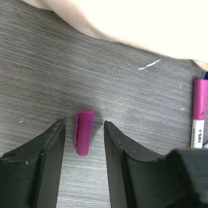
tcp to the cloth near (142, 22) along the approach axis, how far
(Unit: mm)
Approx. 37 mm.

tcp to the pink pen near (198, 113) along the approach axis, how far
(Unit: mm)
Approx. 20 mm.

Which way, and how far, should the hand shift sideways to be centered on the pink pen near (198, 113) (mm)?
That's 116 mm to the right.

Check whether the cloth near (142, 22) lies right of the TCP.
Yes.

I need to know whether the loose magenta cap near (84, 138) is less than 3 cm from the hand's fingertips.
Yes.

